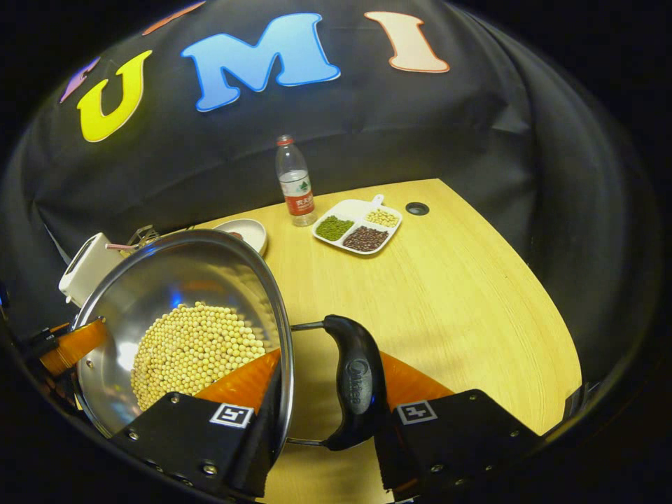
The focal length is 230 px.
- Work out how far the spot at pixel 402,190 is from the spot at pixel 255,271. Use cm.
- Approximately 52.3 centimeters
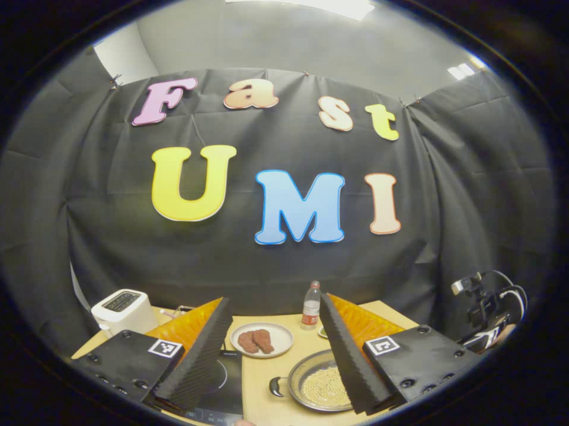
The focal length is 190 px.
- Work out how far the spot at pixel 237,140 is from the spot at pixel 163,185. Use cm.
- Approximately 36.1 centimeters
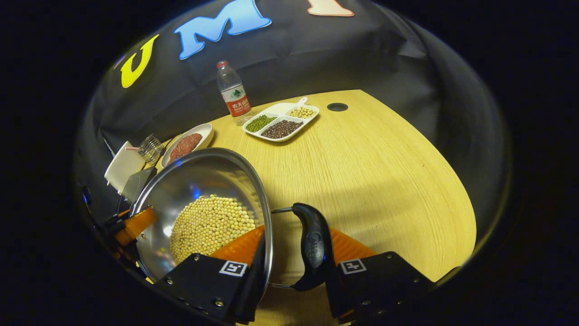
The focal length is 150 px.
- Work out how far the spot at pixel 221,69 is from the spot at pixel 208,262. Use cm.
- Approximately 42.5 centimeters
